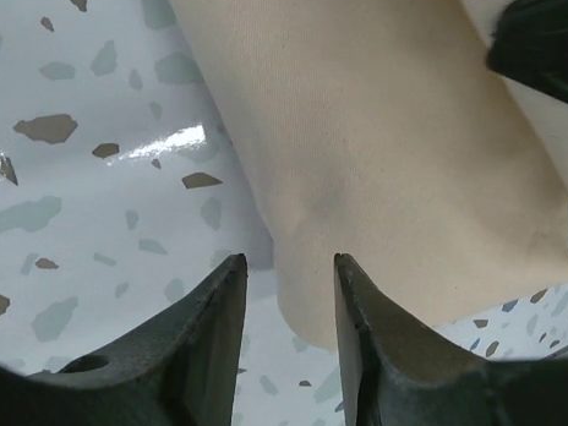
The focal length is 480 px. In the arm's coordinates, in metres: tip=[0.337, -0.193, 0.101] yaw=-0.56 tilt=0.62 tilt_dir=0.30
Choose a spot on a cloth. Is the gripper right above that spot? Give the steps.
Cloth: pixel (389, 153)
Spot straight below the gripper: (218, 170)
Offset right in the picture ≈ 0.037 m
Offset up in the picture ≈ 0.028 m
Picture right, in the arm's axes = (cos(yaw), sin(yaw)) = (cos(-0.56), sin(-0.56)) = (0.847, -0.531)
Picture up, in the arm's axes = (-sin(yaw), cos(yaw)) = (0.531, 0.847)
Move = offset right × picture right + offset up × picture up = 0.037 × (0.847, -0.531) + 0.028 × (0.531, 0.847) = (0.046, 0.004) m
Target = tip + move = (0.337, -0.193) + (0.046, 0.004) = (0.383, -0.189) m
Distance to move = √(0.046² + 0.004²) = 0.046 m
Lined up (within 0.02 m)? 0.046 ≥ 0.02, so no
